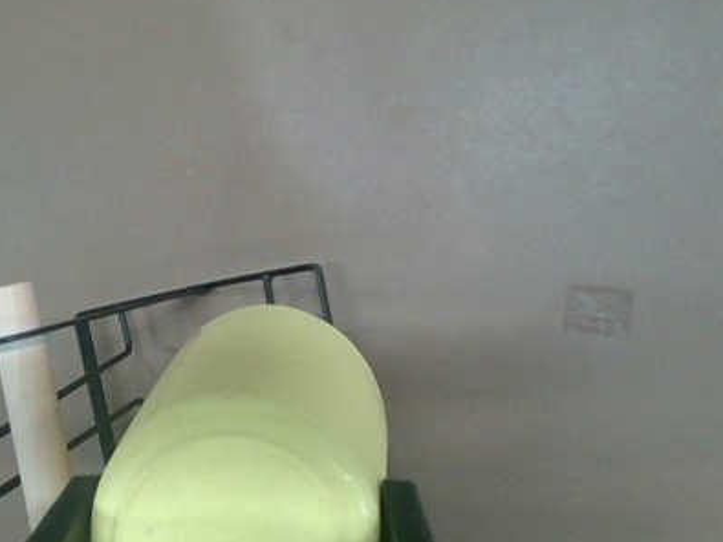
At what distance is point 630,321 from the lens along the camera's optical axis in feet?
1.123

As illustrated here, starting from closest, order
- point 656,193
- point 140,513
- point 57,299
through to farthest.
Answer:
point 140,513 < point 656,193 < point 57,299

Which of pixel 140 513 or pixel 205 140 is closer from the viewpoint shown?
pixel 140 513

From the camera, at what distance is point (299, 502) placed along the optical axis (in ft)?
0.424

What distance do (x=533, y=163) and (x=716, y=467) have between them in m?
0.163

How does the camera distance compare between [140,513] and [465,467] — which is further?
[465,467]

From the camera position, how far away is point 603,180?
0.340 meters

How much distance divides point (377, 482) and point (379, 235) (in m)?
0.212

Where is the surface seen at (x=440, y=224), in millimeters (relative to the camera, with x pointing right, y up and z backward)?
(37, 23, -347)

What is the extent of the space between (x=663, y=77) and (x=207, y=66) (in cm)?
21.7

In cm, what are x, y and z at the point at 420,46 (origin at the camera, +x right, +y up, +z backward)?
(2.8, 10.8, -34.3)

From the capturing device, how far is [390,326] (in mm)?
351

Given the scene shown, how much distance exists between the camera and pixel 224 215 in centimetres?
35.4

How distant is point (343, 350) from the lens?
0.205 meters

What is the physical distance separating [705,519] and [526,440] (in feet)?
0.286

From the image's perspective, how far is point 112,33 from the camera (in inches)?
13.92

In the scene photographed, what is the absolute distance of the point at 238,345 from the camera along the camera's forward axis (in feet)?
0.602
